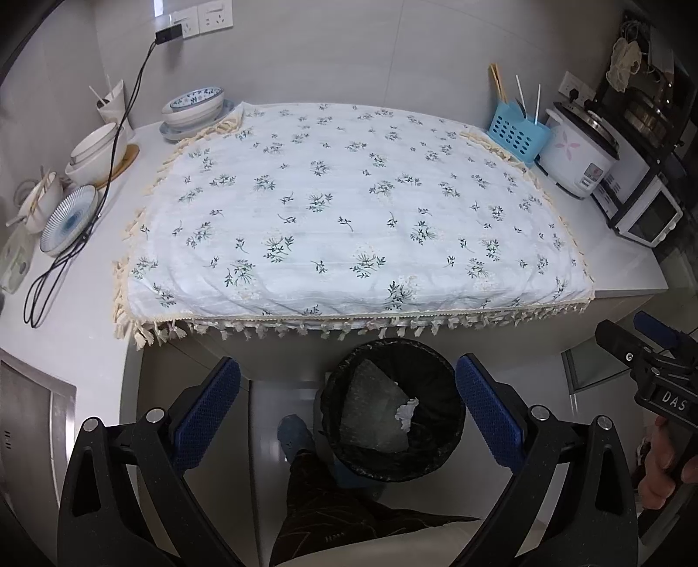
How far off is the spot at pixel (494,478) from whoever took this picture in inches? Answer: Looks like 34.1 in.
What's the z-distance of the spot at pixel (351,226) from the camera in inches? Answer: Roughly 14.4 in from the viewpoint.
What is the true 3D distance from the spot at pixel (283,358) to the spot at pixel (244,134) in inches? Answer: Close to 21.2 in.
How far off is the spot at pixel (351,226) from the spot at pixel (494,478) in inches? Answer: Somewhere around 50.6 in.
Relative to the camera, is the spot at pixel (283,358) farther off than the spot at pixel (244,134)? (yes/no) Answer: yes
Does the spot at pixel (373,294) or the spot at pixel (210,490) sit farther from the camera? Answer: The spot at pixel (210,490) is the more distant one.
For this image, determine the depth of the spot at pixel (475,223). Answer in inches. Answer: Estimated at 15.7 in.
